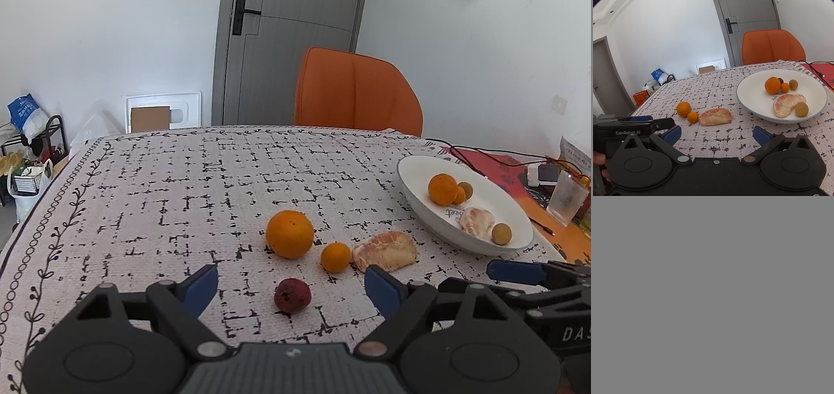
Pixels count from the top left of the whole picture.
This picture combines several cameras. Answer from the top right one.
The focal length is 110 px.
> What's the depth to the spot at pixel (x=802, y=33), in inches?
Approximately 30.6 inches
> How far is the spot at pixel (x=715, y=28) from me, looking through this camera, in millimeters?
Approximately 1400 millimeters
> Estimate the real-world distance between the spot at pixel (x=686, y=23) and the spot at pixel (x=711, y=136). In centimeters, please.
Approximately 176.6 centimeters
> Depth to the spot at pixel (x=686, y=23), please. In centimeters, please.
Approximately 139.4 centimeters
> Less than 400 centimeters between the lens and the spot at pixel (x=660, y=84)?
Yep
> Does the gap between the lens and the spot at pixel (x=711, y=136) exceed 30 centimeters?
Nope
